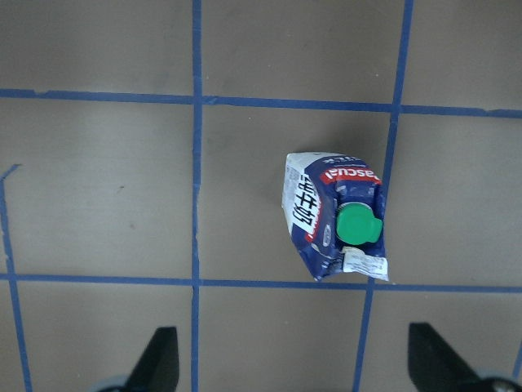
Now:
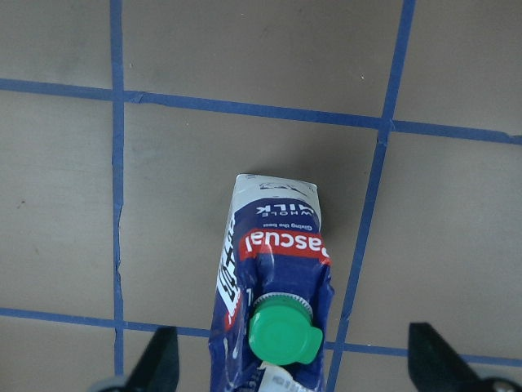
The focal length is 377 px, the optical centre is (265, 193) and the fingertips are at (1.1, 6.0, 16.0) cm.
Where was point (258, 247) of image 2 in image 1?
[335, 176]
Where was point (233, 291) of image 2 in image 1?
[310, 219]
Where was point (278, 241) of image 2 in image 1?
[347, 172]
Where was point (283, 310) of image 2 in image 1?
[356, 209]
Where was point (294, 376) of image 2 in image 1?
[365, 252]
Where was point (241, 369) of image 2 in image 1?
[334, 249]
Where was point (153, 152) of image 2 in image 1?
[224, 141]
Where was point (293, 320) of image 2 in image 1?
[363, 214]
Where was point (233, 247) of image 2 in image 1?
[312, 186]
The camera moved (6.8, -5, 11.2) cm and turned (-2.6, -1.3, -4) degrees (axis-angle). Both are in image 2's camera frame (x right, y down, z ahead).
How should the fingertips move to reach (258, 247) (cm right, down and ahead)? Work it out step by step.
Same point in image 1: (335, 176)
Lens distortion: small
With the camera's turn undone = (335, 176) rotated by (2.6, 1.3, 4) degrees = (346, 164)
Parallax in x = 346 - 258 = 88 px
Pixels from centre = 346 - 265 = 81 px
Depth = (focal length * move right - pixels from centre * move ahead) / parallax = (377 * 6.8 - 81 * 11.2) / 88 = (2563.6 - 907.2) / 88 = 1656.4 / 88 = 18.8 cm
Right of the camera = (x - centre x) * depth / focal length = (258 - 265) * 18.8 / 377 = -0.3 cm
Down from the camera = (y - centre y) * depth / focal length = (247 - 193) * 18.8 / 377 = 2.7 cm
Offset = (right, down, depth) - fingertips = (-0.3, 2.7, 18.8) - (1.1, 6.0, 16.0) = (-1.4, -3.3, 2.8) cm
Would closing now pinch that exact spot? no
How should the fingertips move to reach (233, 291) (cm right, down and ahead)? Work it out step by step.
Same point in image 1: (310, 219)
Lens distortion: small
With the camera's turn undone = (310, 219) rotated by (2.6, 1.3, 4) degrees = (317, 205)
Parallax in y = 205 - 291 = -86 px
Pixels from centre = 205 - 193 = 12 px
Depth = (focal length * move down - pixels from centre * move ahead) / parallax = (377 * (-5) - 12 * 11.2) / (-86) = (-1885 - 134.4) / (-86) = -2019.4 / (-86) = 23.5 cm
Right of the camera = (x - centre x) * depth / focal length = (233 - 265) * 23.5 / 377 = -2.0 cm
Down from the camera = (y - centre y) * depth / focal length = (291 - 193) * 23.5 / 377 = 6.1 cm
Offset = (right, down, depth) - fingertips = (-2.0, 6.1, 23.5) - (1.1, 6.0, 16.0) = (-3.1, 0.1, 7.5) cm
Would closing now pinch that exact spot? no
